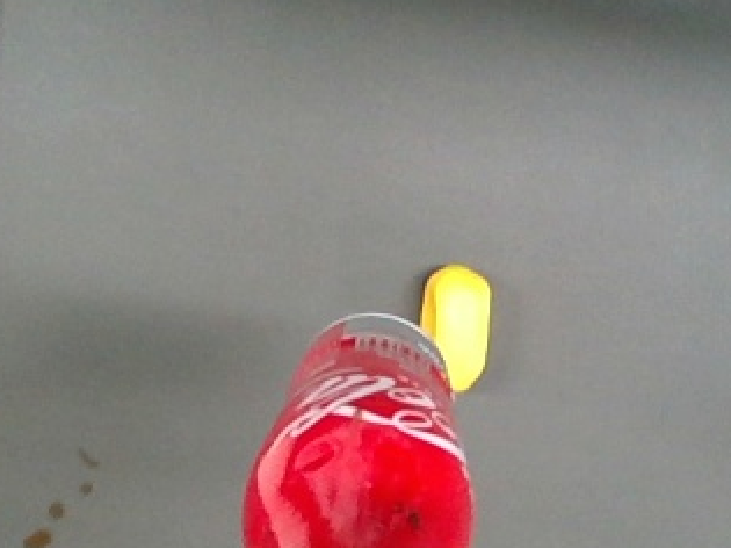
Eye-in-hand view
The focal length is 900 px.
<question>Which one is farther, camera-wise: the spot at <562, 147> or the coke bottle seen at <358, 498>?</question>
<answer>The spot at <562, 147></answer>
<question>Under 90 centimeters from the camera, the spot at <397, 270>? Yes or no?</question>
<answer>Yes</answer>
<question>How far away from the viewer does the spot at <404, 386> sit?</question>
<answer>19.3 centimeters</answer>
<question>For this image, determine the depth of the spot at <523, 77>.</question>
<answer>57.7 centimeters</answer>
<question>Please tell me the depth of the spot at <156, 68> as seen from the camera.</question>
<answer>57.6 centimeters</answer>
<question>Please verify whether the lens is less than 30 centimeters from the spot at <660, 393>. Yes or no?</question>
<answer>No</answer>
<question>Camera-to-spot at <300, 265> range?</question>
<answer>59.8 centimeters</answer>
